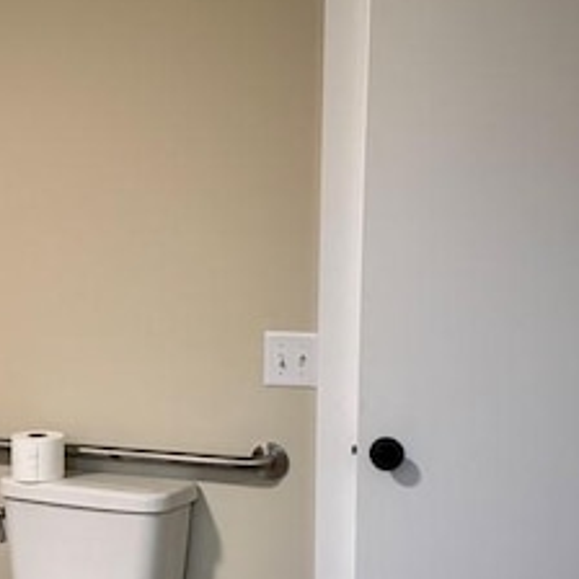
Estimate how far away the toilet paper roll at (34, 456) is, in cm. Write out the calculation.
Opposite edges: (10, 456), (66, 456)
Actual span ≈ 11.5 cm
Apparent span = 66 - 10 = 56 px
Focal length ≈ 1160 px
Depth = focal length * actual span / apparent span = 1160 * 11.5 / 56 = 238.2 cm
